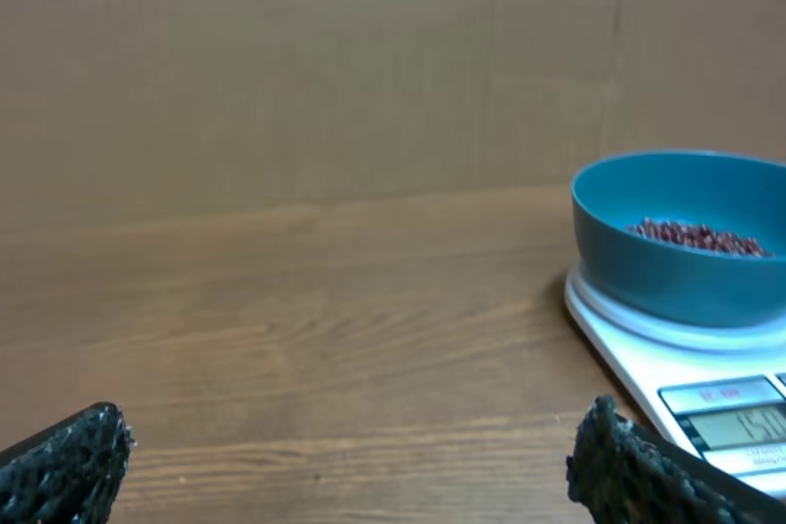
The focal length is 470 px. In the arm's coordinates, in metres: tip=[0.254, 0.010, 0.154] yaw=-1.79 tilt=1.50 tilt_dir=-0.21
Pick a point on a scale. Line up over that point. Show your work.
Scale: at (724, 384)
Where the gripper would land: below the picture
Gap right in the picture ≈ 0.207 m
Gap up in the picture ≈ 0.137 m
Picture right, in the arm's axes = (cos(yaw), sin(yaw)) = (cos(-1.79), sin(-1.79)) = (-0.217, -0.976)
Picture up, in the arm's axes = (-sin(yaw), cos(yaw)) = (0.976, -0.217)
Move = gap right · picture right + gap up · picture up = 0.207 · (-0.217, -0.976) + 0.137 · (0.976, -0.217) = (0.089, -0.232) m
Goal = tip + move = (0.254, 0.010) + (0.089, -0.232) = (0.343, -0.222) m
Length of the move = √(0.089² + (-0.232)²) = 0.248 m
Lined up to begin with (within 0.02 m)? 0.248 ≥ 0.02, so no
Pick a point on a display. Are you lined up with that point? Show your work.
Display: at (756, 424)
Where the gripper would land: below the picture
Gap right in the picture ≈ 0.209 m
Gap up in the picture ≈ 0.112 m
Picture right, in the arm's axes = (cos(yaw), sin(yaw)) = (cos(-1.79), sin(-1.79)) = (-0.217, -0.976)
Picture up, in the arm's axes = (-sin(yaw), cos(yaw)) = (0.976, -0.217)
Move = gap right · picture right + gap up · picture up = 0.209 · (-0.217, -0.976) + 0.112 · (0.976, -0.217) = (0.064, -0.228) m
Goal = tip + move = (0.254, 0.010) + (0.064, -0.228) = (0.318, -0.218) m
Length of the move = √(0.064² + (-0.228)²) = 0.237 m
Lined up (within 0.02 m)? 0.237 ≥ 0.02, so no
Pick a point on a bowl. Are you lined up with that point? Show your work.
Bowl: at (753, 197)
Where the gripper would land: below the picture
Gap right in the picture ≈ 0.291 m
Gap up in the picture ≈ 0.264 m
Picture right, in the arm's axes = (cos(yaw), sin(yaw)) = (cos(-1.79), sin(-1.79)) = (-0.217, -0.976)
Picture up, in the arm's axes = (-sin(yaw), cos(yaw)) = (0.976, -0.217)
Move = gap right · picture right + gap up · picture up = 0.291 · (-0.217, -0.976) + 0.264 · (0.976, -0.217) = (0.195, -0.341) m
Goal = tip + move = (0.254, 0.010) + (0.195, -0.341) = (0.449, -0.331) m
Length of the move = √(0.195² + (-0.341)²) = 0.393 m
Lined up (within 0.02 m)? 0.393 ≥ 0.02, so no
